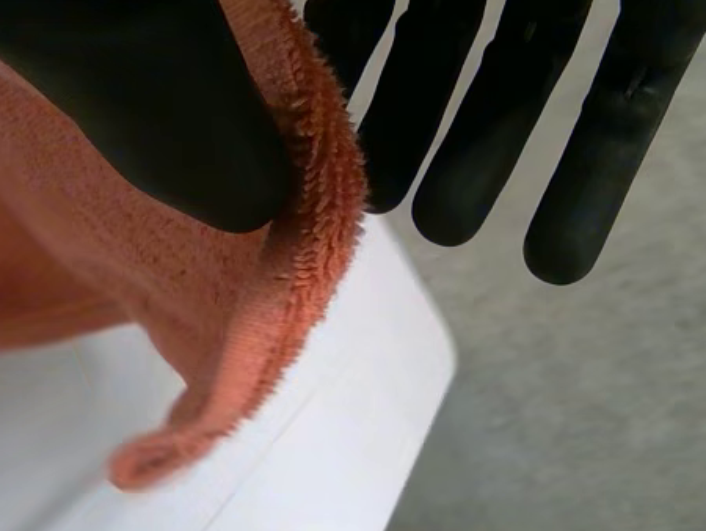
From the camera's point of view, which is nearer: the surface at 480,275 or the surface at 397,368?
The surface at 397,368.
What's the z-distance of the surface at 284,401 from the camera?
466 mm.
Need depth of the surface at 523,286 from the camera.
703 mm.
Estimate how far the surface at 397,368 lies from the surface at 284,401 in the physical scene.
182 mm.
